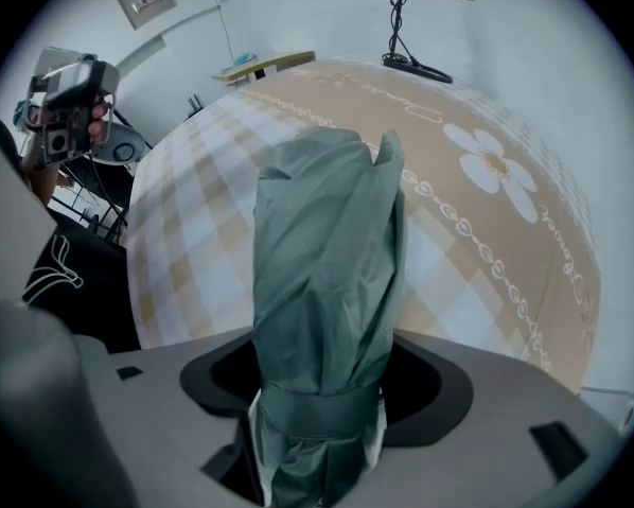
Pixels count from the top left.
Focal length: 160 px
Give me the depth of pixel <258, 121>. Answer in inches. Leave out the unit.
8.0
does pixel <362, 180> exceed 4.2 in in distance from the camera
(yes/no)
No
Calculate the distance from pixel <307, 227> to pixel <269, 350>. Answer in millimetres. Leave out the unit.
56
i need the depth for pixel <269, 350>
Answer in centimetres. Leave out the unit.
6.3
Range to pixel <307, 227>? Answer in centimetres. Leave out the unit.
6.6
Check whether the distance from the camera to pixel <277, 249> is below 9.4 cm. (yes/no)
Yes
